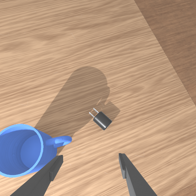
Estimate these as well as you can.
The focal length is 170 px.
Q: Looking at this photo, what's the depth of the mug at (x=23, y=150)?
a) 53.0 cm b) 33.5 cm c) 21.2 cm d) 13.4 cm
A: b
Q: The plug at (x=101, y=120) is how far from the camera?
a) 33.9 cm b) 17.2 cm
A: a
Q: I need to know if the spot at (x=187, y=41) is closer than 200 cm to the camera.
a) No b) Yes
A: b
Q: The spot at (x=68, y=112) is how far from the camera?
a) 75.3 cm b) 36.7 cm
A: b
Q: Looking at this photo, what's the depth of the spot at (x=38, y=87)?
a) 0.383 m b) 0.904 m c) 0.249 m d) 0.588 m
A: a
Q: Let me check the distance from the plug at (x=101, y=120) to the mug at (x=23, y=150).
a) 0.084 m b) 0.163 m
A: b
